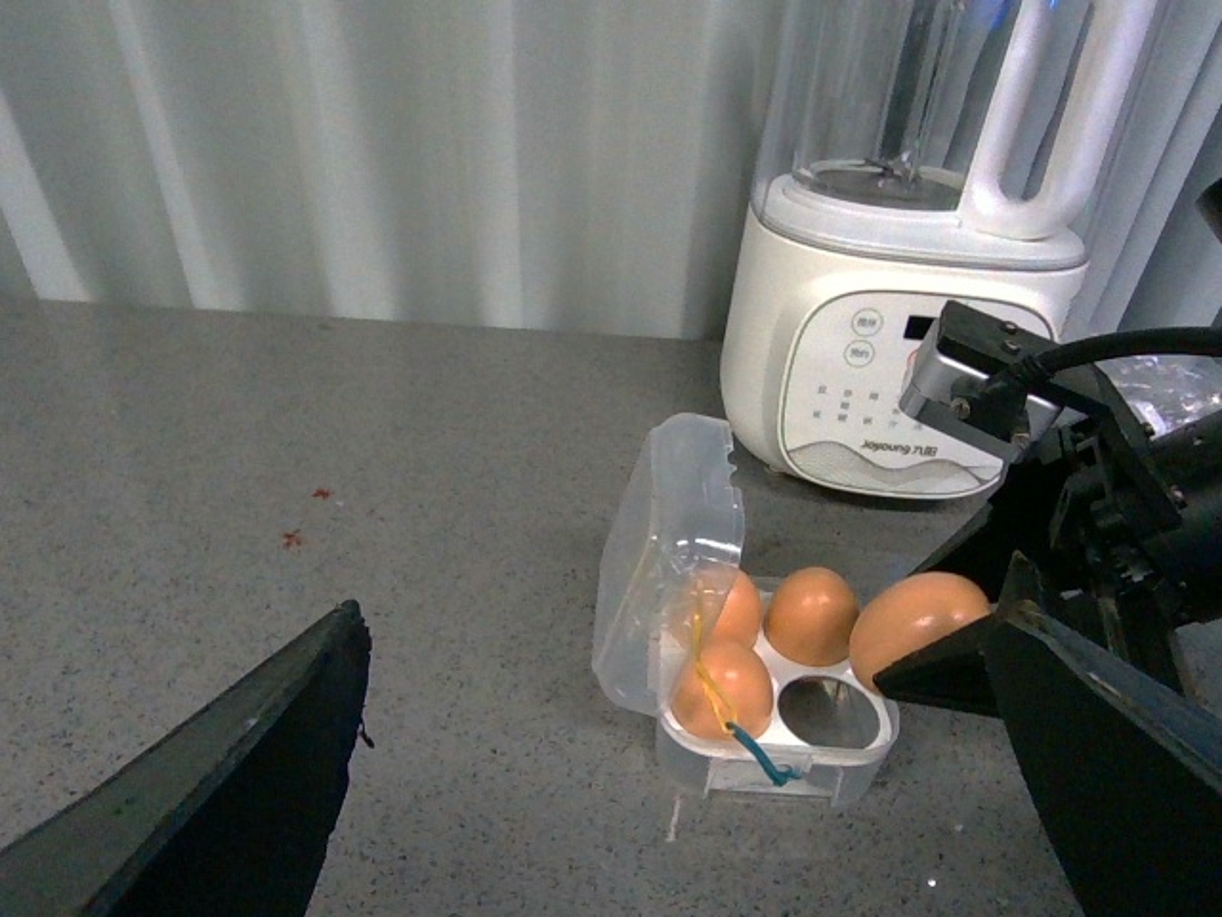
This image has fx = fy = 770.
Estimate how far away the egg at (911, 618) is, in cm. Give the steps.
True size ≈ 5.5 cm
Opposite edges: (850, 660), (969, 580)
Size in the image = √((969 - 850)² + (660 - 580)²) = 143 px
Depth = focal length × true size / size in the image = 770 × 5.5 / 143 = 29.6 cm
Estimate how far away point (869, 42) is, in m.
0.483
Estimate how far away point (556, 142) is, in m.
0.648
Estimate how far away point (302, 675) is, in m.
0.082
